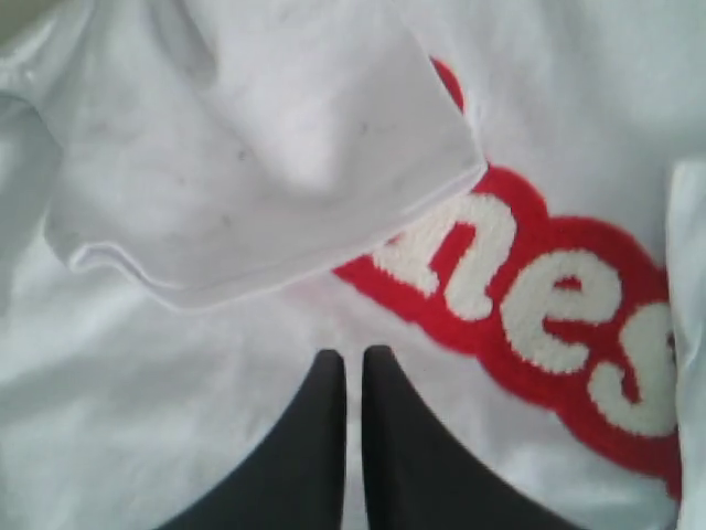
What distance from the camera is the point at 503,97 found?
7.93 inches

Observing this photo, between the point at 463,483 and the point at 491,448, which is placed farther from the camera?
the point at 491,448

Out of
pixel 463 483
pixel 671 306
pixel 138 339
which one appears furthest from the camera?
pixel 138 339

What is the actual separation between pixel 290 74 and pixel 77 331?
0.14 meters

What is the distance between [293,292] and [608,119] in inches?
5.23

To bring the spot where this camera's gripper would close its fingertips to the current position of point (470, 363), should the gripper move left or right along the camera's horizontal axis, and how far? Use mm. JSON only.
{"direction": "right", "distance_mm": 46}

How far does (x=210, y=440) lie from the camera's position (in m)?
0.22

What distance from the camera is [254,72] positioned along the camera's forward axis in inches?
8.09

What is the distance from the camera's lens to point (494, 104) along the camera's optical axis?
0.663 ft

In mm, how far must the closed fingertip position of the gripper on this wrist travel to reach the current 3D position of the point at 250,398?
113

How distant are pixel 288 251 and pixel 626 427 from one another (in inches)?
5.35

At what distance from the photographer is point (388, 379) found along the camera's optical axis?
10.0 centimetres

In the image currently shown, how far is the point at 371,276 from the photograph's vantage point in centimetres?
21.3

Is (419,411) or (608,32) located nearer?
(419,411)

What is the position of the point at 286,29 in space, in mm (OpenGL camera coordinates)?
(-24, 80, -206)

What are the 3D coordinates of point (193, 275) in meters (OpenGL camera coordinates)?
(-0.064, -0.013, -0.220)

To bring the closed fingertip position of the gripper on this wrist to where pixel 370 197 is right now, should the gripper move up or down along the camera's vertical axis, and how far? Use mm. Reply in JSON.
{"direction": "up", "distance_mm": 50}

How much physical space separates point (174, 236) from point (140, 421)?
0.08 meters

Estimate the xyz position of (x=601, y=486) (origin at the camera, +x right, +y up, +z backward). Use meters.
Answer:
(0.087, -0.085, -0.192)

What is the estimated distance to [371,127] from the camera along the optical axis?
0.21m

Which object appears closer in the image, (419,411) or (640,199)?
(419,411)

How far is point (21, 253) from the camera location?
0.23m

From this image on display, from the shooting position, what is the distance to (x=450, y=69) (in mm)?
204

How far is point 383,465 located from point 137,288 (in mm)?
176

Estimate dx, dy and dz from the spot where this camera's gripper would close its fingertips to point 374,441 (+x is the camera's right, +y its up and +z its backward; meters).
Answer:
(0.004, 0.002, 0.038)

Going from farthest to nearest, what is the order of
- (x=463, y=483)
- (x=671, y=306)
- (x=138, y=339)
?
(x=138, y=339), (x=671, y=306), (x=463, y=483)

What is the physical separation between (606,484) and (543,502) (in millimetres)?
23
